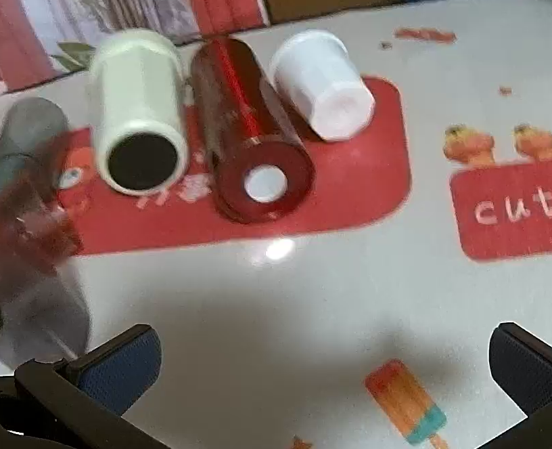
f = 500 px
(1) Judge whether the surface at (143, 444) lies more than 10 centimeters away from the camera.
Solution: no
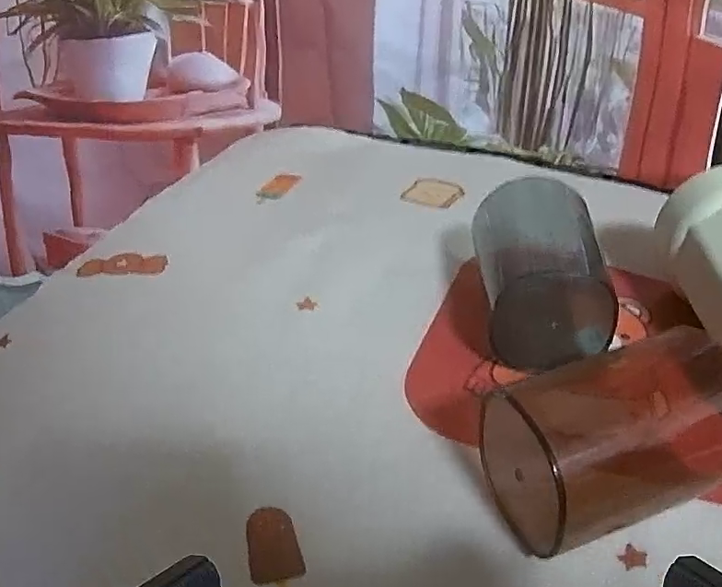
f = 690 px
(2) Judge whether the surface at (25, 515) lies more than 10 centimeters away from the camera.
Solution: yes
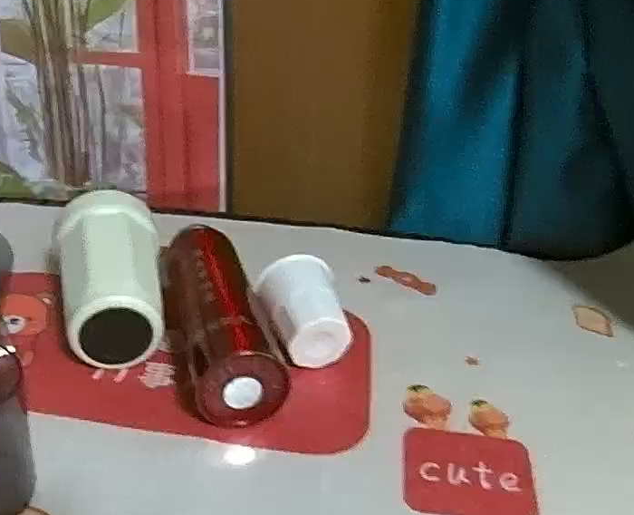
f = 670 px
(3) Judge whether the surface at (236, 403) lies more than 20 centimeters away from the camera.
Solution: yes
